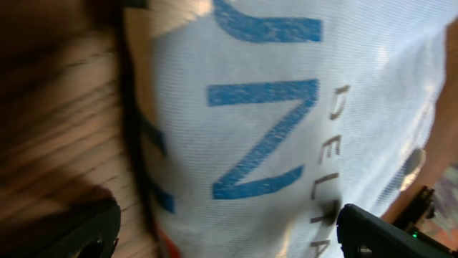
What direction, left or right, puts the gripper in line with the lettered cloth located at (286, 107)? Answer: right
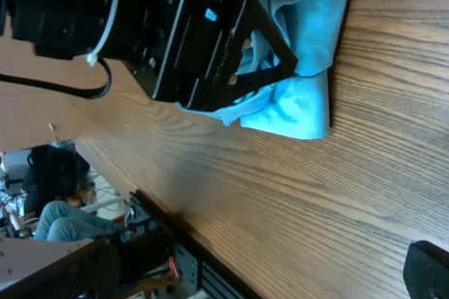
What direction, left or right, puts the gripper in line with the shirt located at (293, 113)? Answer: right
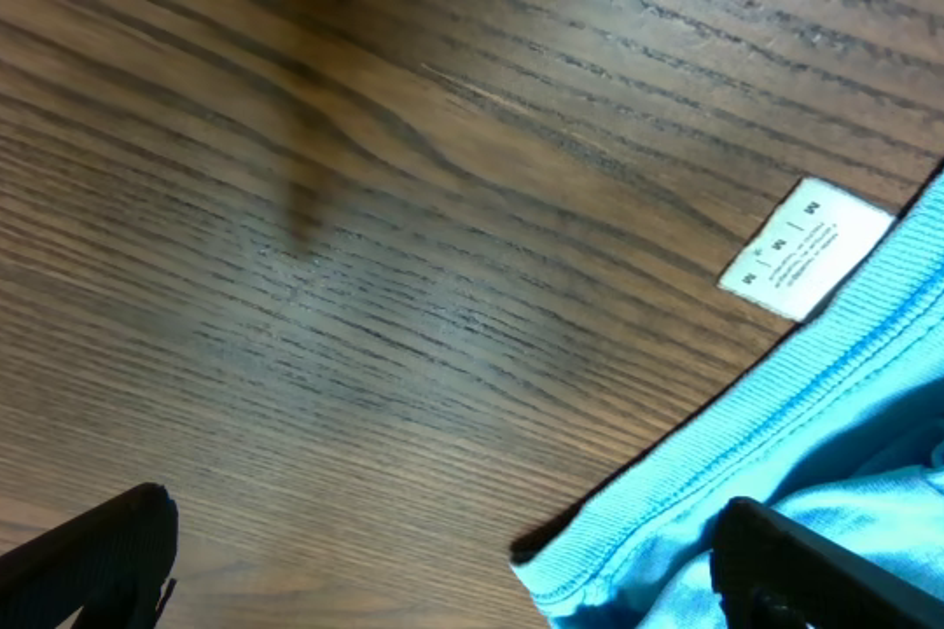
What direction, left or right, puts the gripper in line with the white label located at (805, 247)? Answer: right
